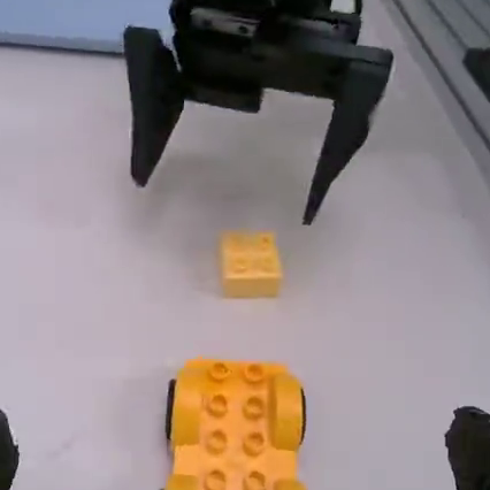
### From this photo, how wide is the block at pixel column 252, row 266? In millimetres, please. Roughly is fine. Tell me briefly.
About 36 millimetres.

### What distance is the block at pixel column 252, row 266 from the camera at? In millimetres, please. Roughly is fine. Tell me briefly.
Roughly 256 millimetres.

